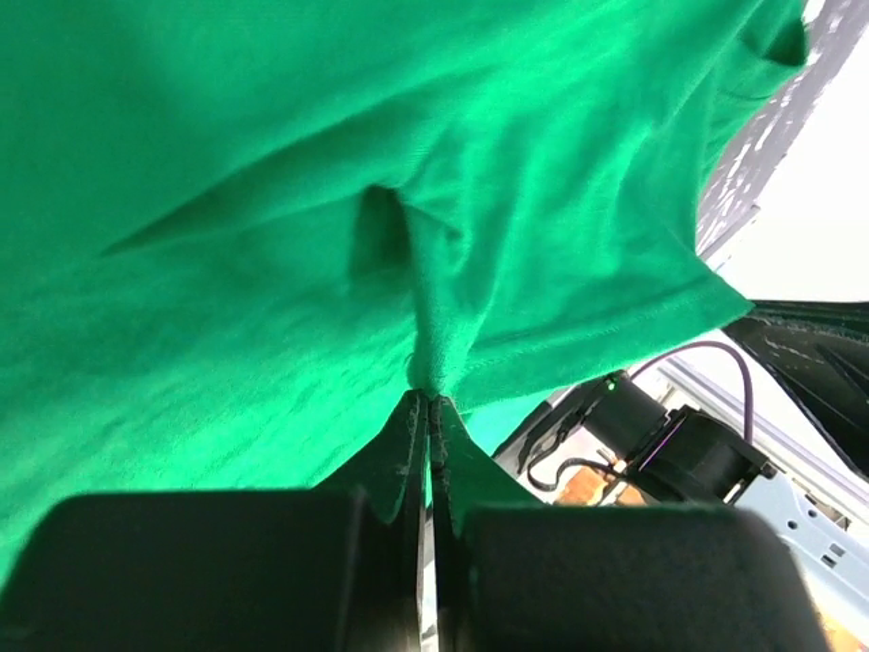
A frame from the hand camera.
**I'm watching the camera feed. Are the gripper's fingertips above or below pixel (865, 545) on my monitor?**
above

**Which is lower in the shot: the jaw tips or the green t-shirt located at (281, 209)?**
the jaw tips

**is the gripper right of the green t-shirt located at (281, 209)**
yes

